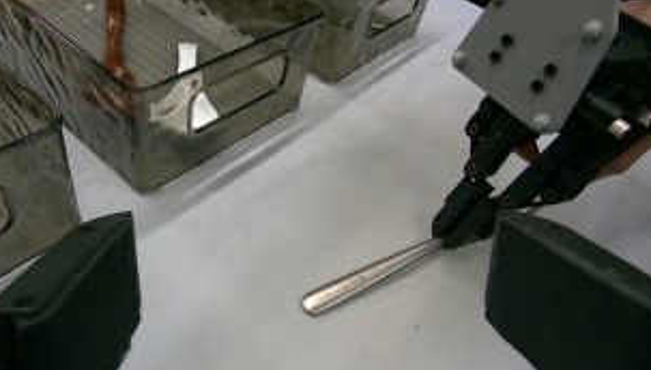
Operator: What's the camera's distance to the point at (203, 334)?
(a) 9.0 centimetres
(b) 22.1 centimetres
(c) 14.1 centimetres
Robot: (b)
Operator: Would you say the point at (359, 336) lies more than 40 centimetres from where the camera is?
(a) No
(b) Yes
Robot: (a)
Operator: whats closer to the camera the point at (458, 112) or the point at (157, 302)
(a) the point at (458, 112)
(b) the point at (157, 302)
Robot: (b)
Operator: More than 14 centimetres between the camera and the point at (508, 33)?
(a) No
(b) Yes
Robot: (b)
Operator: Judging by depth only, is the point at (428, 20) nearer to the viewer than the point at (512, 41)?
(a) Yes
(b) No
Robot: (b)
Operator: Checking: how far is the point at (512, 41) from the point at (428, 20)?
(a) 14.5 centimetres
(b) 9.5 centimetres
(c) 22.2 centimetres
(d) 33.8 centimetres
Robot: (d)
